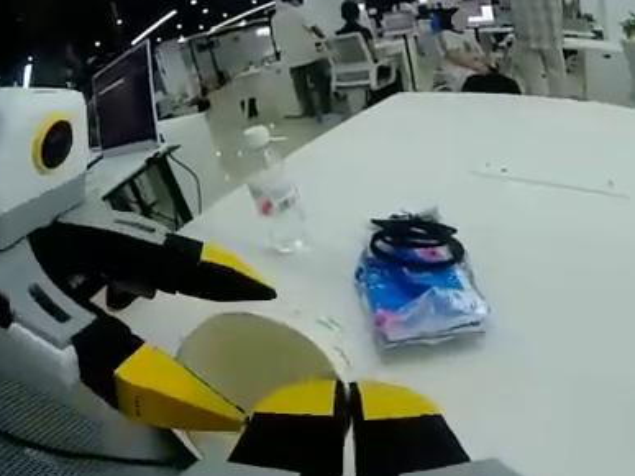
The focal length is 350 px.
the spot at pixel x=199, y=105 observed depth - 546.9 cm.
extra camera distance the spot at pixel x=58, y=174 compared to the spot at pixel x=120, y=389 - 3.1 cm.
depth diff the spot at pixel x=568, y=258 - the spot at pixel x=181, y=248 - 14.7 cm.
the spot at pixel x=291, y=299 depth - 41.1 cm.
